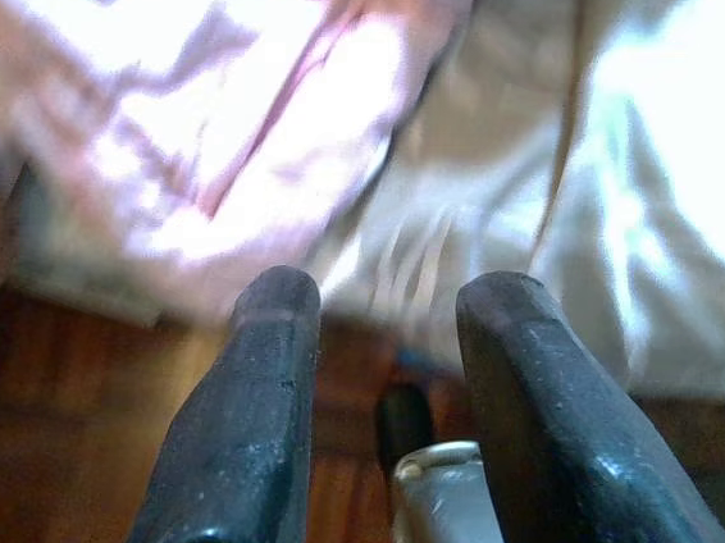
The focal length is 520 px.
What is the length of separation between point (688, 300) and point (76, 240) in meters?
0.323

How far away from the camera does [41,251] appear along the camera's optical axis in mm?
284

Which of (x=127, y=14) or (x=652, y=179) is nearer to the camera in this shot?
(x=127, y=14)

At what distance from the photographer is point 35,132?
230 millimetres

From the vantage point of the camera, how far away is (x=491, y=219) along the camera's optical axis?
26.7 centimetres

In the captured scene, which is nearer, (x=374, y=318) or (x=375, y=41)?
(x=375, y=41)

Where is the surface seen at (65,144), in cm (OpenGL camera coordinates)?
(-13.8, 5.9, -23.3)

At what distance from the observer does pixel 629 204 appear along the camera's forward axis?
266mm

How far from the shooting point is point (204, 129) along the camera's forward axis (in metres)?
0.251

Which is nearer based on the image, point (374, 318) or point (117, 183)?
point (117, 183)

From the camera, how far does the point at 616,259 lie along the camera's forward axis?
270 millimetres

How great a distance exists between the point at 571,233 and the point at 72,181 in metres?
0.249

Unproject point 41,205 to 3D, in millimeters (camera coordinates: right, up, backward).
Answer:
(-170, 35, -265)

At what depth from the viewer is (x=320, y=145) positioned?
0.262 metres

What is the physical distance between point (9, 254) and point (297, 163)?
0.175 meters

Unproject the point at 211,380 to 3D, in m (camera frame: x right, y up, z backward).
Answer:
(-0.019, -0.014, -0.065)

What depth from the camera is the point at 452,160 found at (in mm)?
269

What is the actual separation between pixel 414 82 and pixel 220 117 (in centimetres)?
9.9

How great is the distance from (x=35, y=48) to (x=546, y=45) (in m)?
0.243

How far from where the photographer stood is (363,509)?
68.4 cm
